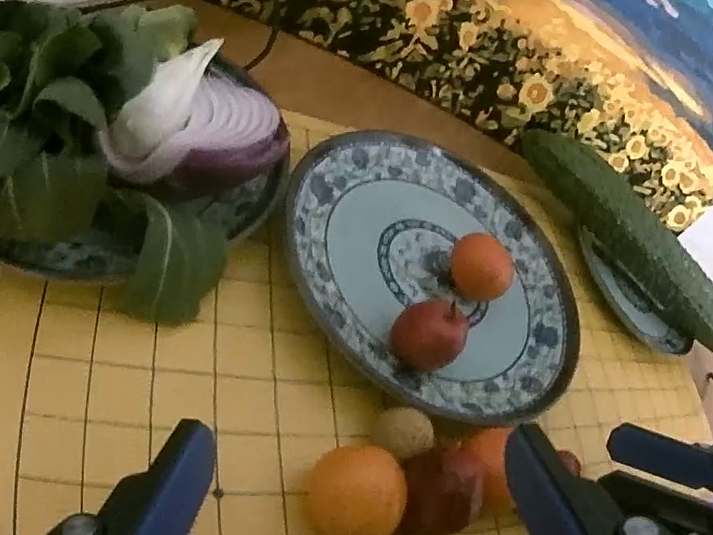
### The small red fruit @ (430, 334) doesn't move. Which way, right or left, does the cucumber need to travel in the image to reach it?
left

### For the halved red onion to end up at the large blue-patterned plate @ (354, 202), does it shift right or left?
right

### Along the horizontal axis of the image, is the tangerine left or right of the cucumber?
left

